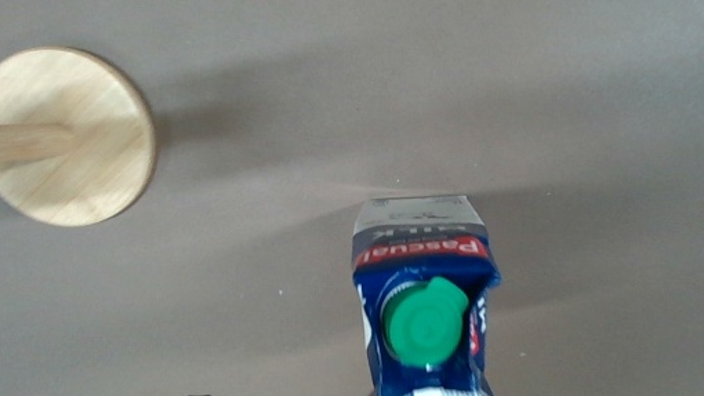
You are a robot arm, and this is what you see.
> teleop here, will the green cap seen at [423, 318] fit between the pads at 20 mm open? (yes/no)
no
